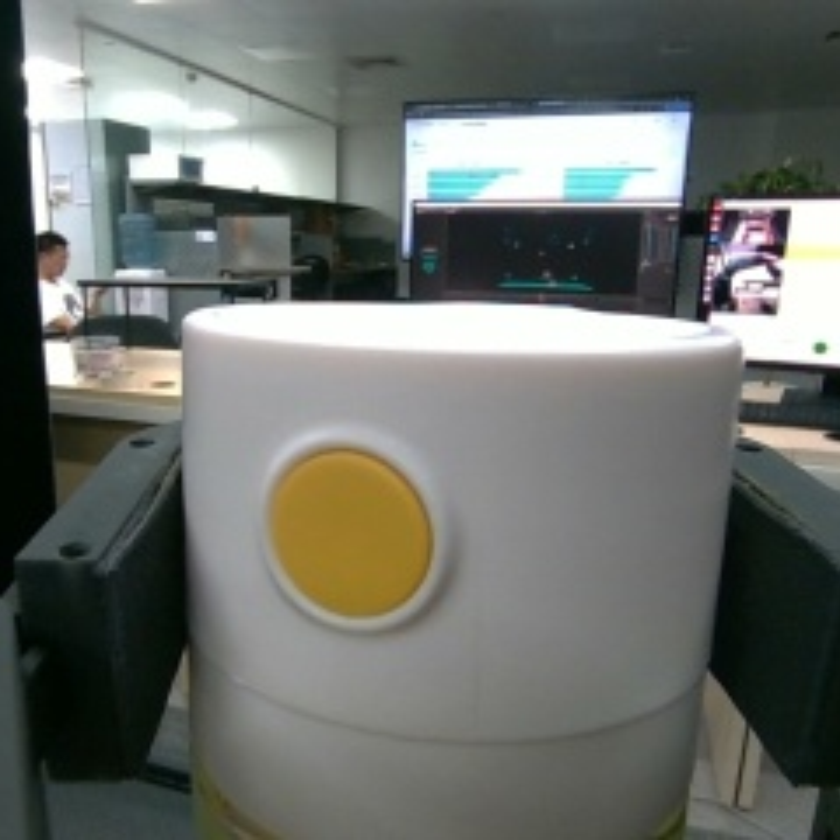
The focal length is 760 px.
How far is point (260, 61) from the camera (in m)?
5.101
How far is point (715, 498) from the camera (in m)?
0.072
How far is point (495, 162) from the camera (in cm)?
407.7
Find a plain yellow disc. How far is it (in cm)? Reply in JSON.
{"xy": [351, 533], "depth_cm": 6.5}
